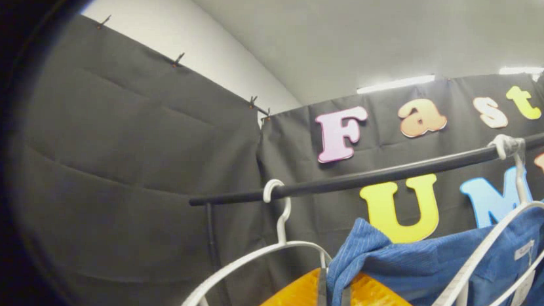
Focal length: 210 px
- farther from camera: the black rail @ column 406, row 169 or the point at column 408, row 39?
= point at column 408, row 39
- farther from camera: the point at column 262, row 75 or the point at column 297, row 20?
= point at column 262, row 75
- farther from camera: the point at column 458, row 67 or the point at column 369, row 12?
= point at column 458, row 67
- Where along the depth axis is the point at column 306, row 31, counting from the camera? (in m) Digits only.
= 1.71
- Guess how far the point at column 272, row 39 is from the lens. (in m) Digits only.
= 1.84
